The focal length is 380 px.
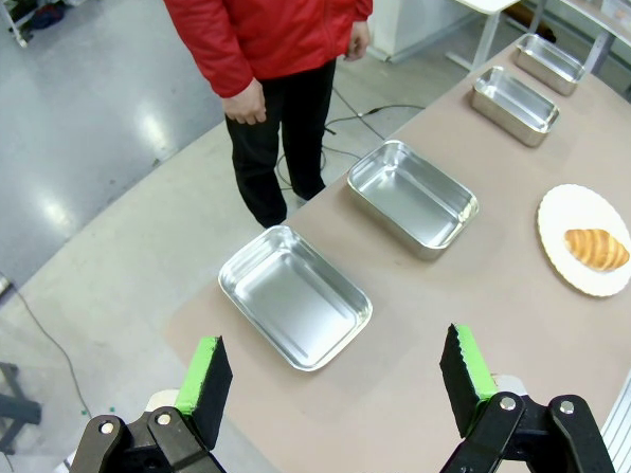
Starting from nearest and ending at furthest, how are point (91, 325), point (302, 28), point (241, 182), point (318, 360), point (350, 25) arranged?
point (318, 360) → point (302, 28) → point (350, 25) → point (241, 182) → point (91, 325)

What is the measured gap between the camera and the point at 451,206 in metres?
0.59

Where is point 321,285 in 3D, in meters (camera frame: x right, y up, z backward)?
(0.008, -0.068, -0.536)

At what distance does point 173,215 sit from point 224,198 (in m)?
0.25

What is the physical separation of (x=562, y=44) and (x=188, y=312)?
11.057 feet

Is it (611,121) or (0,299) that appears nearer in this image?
(611,121)

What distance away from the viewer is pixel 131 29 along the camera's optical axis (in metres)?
2.51

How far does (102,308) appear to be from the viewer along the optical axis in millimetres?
1435

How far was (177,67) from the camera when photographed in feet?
7.21

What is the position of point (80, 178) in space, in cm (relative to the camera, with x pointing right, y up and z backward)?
(-124.7, 31.3, -176.9)

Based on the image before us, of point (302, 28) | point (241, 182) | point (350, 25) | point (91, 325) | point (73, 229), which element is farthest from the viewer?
point (73, 229)

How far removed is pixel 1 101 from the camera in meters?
2.20

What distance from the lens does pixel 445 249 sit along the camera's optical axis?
53.8 centimetres

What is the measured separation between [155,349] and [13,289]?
88.5cm

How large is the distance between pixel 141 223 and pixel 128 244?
0.12 m

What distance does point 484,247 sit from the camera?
568 millimetres

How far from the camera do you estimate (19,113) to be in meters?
2.09

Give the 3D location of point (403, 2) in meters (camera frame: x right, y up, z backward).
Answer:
(0.488, 1.277, -1.794)

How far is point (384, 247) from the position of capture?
0.57m

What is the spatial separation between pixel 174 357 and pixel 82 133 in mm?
1489

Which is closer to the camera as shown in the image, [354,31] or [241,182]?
[354,31]

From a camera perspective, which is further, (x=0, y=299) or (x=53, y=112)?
(x=53, y=112)

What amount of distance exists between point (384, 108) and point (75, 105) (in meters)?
1.95
